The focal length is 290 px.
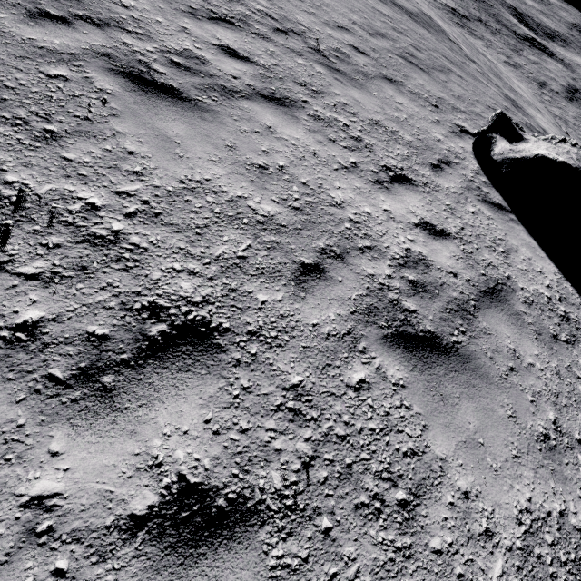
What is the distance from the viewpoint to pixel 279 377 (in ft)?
7.16

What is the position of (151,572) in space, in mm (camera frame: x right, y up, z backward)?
(-689, -1393, -1436)

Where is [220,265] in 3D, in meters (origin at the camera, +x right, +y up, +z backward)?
(-0.60, 0.21, -2.47)

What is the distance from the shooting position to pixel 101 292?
200cm

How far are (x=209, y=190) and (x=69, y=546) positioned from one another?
8.77ft

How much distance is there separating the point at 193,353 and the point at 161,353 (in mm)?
210

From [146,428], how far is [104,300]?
2.96 feet

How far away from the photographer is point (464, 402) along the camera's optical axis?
2.75m

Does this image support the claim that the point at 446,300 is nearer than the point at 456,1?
Yes

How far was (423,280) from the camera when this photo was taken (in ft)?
11.2

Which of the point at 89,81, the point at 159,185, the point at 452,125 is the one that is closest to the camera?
the point at 159,185

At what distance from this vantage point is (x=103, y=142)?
268 cm

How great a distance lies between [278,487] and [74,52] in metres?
4.63

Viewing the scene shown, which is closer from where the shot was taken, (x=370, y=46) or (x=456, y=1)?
(x=370, y=46)

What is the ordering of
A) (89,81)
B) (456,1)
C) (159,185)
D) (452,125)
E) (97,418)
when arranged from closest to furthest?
1. (97,418)
2. (159,185)
3. (89,81)
4. (452,125)
5. (456,1)

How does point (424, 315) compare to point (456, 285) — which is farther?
point (456, 285)

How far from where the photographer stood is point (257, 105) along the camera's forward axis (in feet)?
13.3

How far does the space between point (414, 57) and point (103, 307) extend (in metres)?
11.1

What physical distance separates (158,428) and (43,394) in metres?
0.65

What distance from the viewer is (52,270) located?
6.42ft

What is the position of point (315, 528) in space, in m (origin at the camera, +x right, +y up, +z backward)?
(0.15, -1.47, -1.79)

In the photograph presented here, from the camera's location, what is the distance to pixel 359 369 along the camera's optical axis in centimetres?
248

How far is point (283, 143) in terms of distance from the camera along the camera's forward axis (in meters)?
3.81
